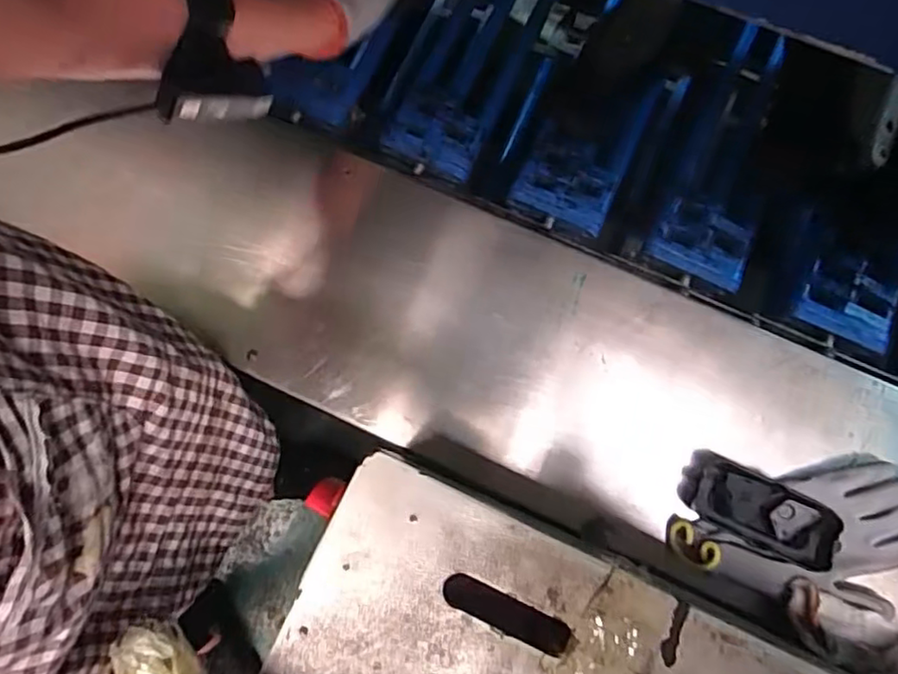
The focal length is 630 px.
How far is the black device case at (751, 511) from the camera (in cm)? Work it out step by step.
Edge pixels: (682, 475), (835, 551)
Real span ≈ 13.8 cm
Apparent span = sqrt((835 - 682)^2 + (551 - 475)^2) = 171 px
Distance = focal length * real span / apparent span = 630 * 13.8 / 171 = 50.8 cm
